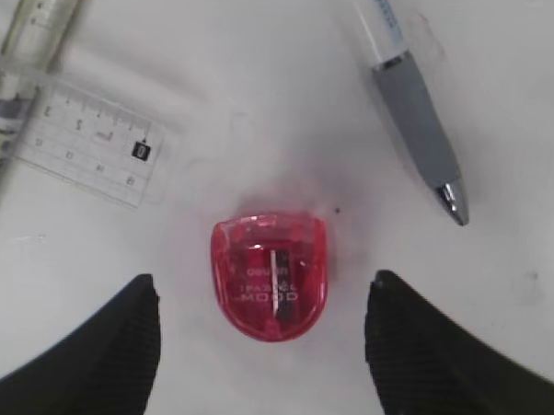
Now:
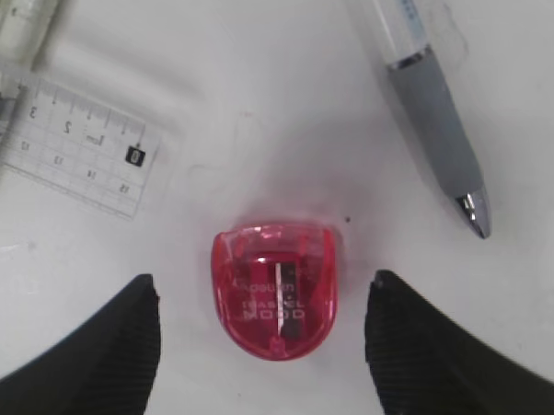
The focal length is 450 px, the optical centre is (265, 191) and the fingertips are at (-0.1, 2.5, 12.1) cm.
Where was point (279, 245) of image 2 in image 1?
[274, 233]
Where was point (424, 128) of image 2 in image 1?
[405, 123]
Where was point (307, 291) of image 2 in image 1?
[300, 275]
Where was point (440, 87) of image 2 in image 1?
[418, 86]
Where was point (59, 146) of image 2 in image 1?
[70, 142]
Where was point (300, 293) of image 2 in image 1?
[293, 278]
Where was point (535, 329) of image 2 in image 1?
[511, 312]
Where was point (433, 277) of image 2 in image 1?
[416, 263]
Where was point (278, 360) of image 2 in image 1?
[273, 341]
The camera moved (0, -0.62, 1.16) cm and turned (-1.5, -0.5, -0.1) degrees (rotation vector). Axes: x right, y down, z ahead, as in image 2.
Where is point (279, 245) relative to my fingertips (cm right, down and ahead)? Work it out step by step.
In image 1: (274, 233)
Lens distortion: small
Corrected for the turn = (274, 233) rotated by (1.5, 0.5, 0.1) degrees = (278, 221)
Shift in y = 221 - 245 = -24 px
Pixels from centre = 221 - 191 = 30 px
Depth = (focal length * move down - pixels from centre * move ahead) / shift = (450 * (-0.62) - 30 * 1.16) / (-24) = (-279 - 34.8) / (-24) = -313.8 / (-24) = 13.1 cm
Right of the camera = (x - centre x) * depth / focal length = (279 - 265) * 13.1 / 450 = 0.4 cm
Down from the camera = (y - centre y) * depth / focal length = (245 - 191) * 13.1 / 450 = 1.6 cm
From the fingertips = (right, down, depth) - fingertips = (0.4, 1.6, 13.1) - (-0.1, 2.5, 12.1) = (0.5, -0.9, 1.0) cm
Between the fingers? maybe
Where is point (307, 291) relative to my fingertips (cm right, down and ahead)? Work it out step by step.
In image 1: (300, 275)
Lens distortion: small
Corrected for the turn = (300, 275) rotated by (1.5, 0.5, 0.1) degrees = (304, 263)
Shift in y = 263 - 291 = -28 px
Pixels from centre = 263 - 191 = 72 px
Depth = (focal length * move down - pixels from centre * move ahead) / shift = (450 * (-0.62) - 72 * 1.16) / (-28) = (-279 - 83.52) / (-28) = -362.52 / (-28) = 12.9 cm
Right of the camera = (x - centre x) * depth / focal length = (307 - 265) * 12.9 / 450 = 1.2 cm
Down from the camera = (y - centre y) * depth / focal length = (291 - 191) * 12.9 / 450 = 2.9 cm
From the fingertips = (right, down, depth) - fingertips = (1.2, 2.9, 12.9) - (-0.1, 2.5, 12.1) = (1.3, 0.4, 0.8) cm
Between the fingers? maybe
